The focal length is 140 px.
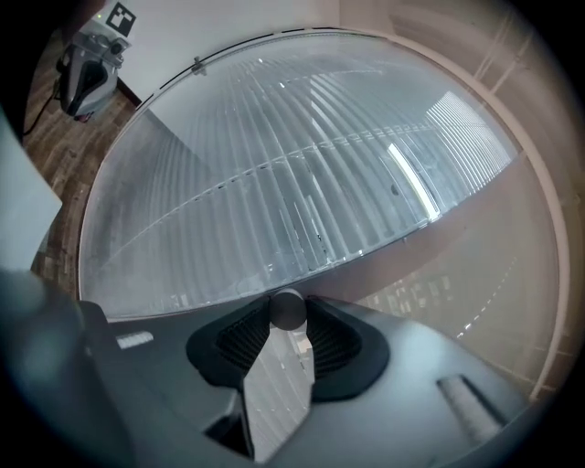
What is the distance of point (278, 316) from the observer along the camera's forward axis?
0.10 m

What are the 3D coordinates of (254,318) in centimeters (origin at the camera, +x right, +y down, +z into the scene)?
(-2.2, 5.7, 7.7)

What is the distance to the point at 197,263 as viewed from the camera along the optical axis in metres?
0.14

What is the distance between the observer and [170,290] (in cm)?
14.0

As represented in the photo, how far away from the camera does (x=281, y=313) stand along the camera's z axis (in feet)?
0.32

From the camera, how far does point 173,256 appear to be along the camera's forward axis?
157 millimetres

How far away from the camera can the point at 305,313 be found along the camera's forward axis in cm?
9.6

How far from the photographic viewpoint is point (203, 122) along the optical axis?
0.25 m

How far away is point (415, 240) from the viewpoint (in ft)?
0.32

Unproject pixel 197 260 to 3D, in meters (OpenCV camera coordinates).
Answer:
(-0.111, 0.038, 0.147)

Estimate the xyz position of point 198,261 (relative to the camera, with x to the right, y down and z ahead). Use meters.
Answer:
(-0.109, 0.040, 0.146)

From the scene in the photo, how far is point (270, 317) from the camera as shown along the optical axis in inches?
3.85
